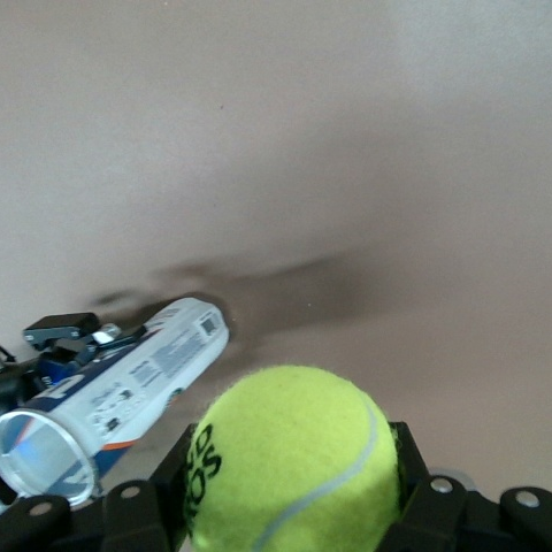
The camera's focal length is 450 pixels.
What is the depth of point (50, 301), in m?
0.520
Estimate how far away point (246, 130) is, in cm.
39.1
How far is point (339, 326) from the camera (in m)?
0.454
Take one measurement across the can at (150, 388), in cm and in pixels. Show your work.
Real size: about 20.2 cm
Edge pixels: (7, 482), (228, 337)
Size in pixels = sqrt((228 - 7)^2 + (482 - 337)^2) = 264 px
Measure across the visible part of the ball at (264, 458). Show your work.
Real size: about 5.4 cm
Edge pixels: (188, 458), (396, 458)
Size in pixels = 396 - 188 = 208 px
